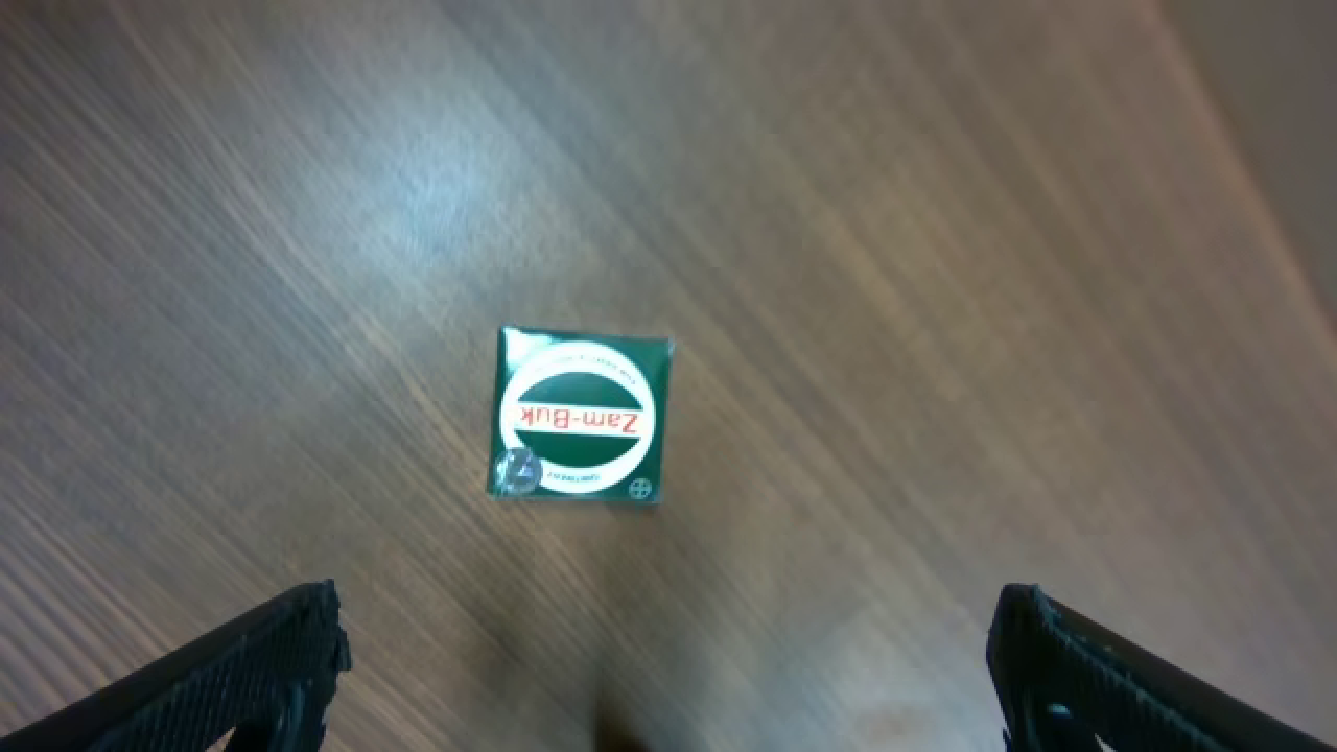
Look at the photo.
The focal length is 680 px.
the small green box_width (m) ... 0.062
the small green box depth estimate (m) ... 0.251
